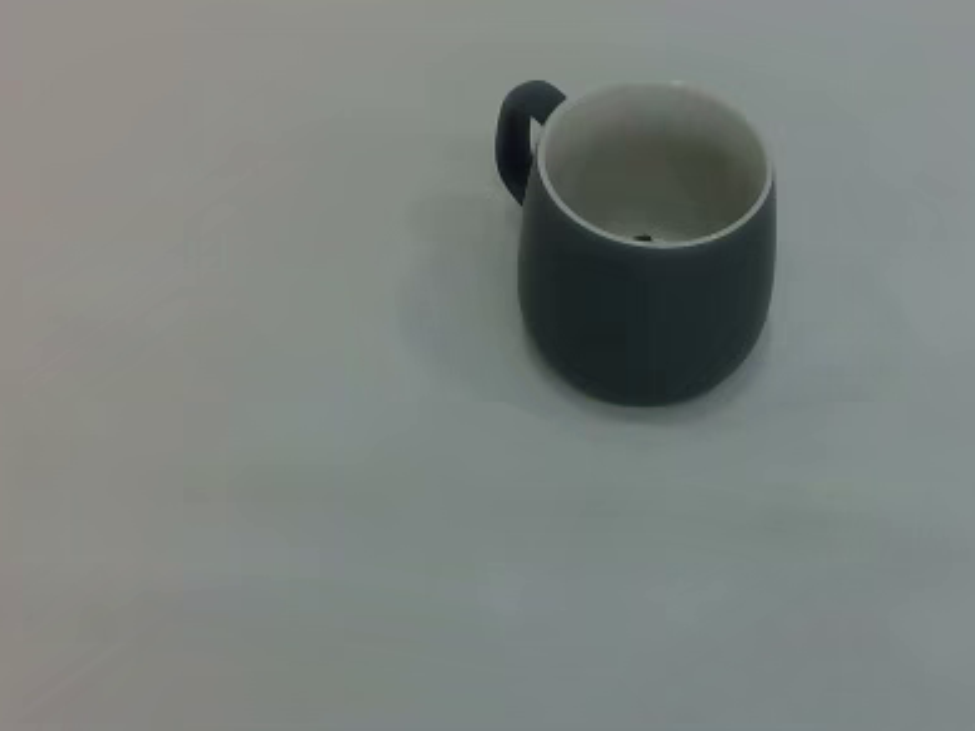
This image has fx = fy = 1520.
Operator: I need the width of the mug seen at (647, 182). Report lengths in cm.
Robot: around 8.7 cm
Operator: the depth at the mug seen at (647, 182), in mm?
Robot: around 556 mm
